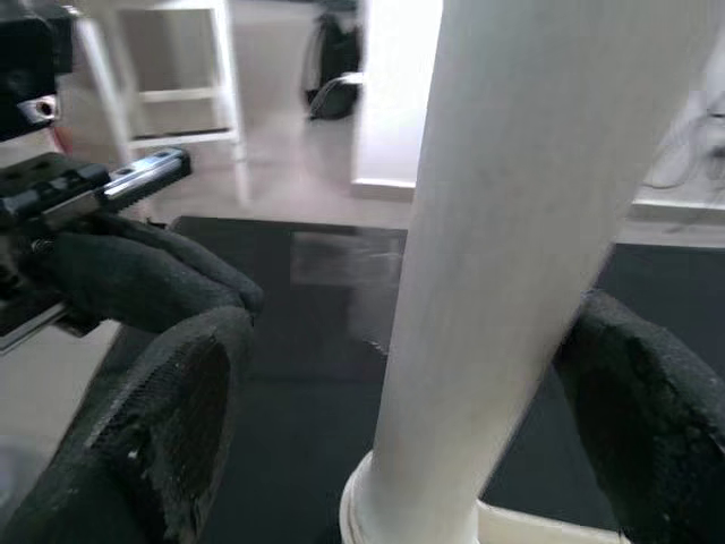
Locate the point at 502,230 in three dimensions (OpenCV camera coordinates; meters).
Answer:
(0.022, -0.005, 0.071)

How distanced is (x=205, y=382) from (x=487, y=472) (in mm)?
77

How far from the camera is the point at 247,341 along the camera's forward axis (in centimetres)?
9.4

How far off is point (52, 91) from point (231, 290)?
0.10 meters

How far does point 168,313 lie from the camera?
145 millimetres

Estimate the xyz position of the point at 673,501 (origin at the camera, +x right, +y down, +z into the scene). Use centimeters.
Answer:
(4.2, 3.2, 6.2)

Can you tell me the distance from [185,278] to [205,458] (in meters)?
0.08

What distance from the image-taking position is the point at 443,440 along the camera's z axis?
4.05 inches

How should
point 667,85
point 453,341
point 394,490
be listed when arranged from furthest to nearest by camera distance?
point 394,490, point 453,341, point 667,85

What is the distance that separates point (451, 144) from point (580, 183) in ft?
0.06

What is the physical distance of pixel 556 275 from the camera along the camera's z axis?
0.07m

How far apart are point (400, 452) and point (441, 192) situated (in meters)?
0.07

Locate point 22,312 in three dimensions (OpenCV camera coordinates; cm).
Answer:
(-12.1, 1.6, 16.2)

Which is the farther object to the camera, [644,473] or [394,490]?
[394,490]

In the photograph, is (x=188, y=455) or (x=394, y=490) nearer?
(x=188, y=455)

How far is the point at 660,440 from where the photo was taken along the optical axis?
0.07 metres

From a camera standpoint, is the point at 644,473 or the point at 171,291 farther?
the point at 171,291

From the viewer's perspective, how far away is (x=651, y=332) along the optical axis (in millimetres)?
72

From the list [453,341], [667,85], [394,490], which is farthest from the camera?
[394,490]

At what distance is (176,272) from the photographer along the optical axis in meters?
0.14

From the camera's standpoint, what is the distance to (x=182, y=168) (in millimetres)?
195

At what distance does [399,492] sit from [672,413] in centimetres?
7.8

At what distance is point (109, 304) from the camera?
15.3 cm
